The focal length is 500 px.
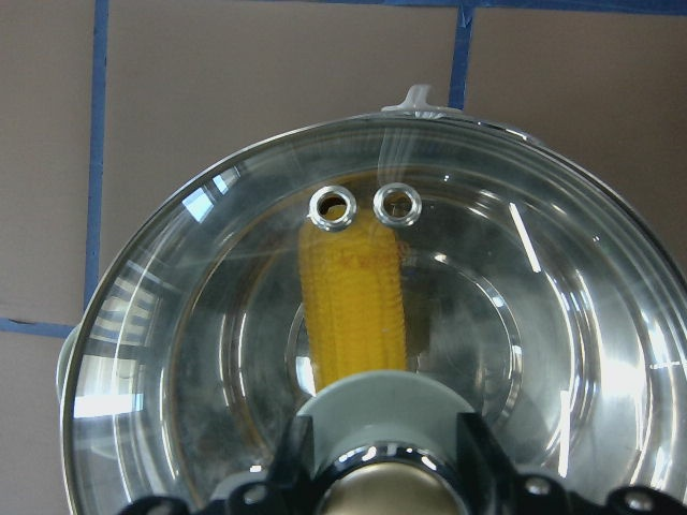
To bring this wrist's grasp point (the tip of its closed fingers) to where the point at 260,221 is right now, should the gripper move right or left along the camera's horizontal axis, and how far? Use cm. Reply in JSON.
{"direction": "left", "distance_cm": 5.0}

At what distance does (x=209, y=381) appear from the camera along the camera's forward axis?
0.24 m

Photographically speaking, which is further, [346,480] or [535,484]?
[346,480]

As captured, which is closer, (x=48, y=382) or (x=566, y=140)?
(x=566, y=140)

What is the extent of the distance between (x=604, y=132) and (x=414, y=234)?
145 mm

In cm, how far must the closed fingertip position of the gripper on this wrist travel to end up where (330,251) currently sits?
9.6

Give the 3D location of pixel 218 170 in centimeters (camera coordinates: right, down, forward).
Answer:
(-5.1, -3.3, 19.4)

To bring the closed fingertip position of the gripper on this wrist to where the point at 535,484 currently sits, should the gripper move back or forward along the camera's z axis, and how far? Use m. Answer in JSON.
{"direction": "back", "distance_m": 0.048}

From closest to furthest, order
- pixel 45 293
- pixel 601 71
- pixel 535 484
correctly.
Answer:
pixel 535 484, pixel 601 71, pixel 45 293

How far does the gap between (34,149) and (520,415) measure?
1.193ft

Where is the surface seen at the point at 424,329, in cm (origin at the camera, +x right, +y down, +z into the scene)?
(4.3, 4.4, 28.5)

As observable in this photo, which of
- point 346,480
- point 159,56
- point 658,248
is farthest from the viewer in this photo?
point 159,56

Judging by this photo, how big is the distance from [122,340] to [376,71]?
0.22 m

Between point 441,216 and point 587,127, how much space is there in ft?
0.42

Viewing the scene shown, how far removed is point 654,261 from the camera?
187 millimetres

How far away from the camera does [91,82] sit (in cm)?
34.0

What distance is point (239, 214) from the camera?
0.21 meters

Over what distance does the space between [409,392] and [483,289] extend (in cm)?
13.6

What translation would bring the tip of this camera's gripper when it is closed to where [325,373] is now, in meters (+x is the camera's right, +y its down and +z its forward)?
(-0.023, -0.002, 0.081)

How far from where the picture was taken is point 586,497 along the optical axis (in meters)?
0.23

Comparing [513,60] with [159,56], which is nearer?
[513,60]

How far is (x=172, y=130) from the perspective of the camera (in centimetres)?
33.6

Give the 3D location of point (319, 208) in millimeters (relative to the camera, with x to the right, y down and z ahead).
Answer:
(-14, -21, 225)

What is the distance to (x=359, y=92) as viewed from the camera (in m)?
0.32

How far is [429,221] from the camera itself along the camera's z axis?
0.25 metres

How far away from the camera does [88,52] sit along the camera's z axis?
1.111 feet

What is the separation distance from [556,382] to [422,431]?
0.14 meters
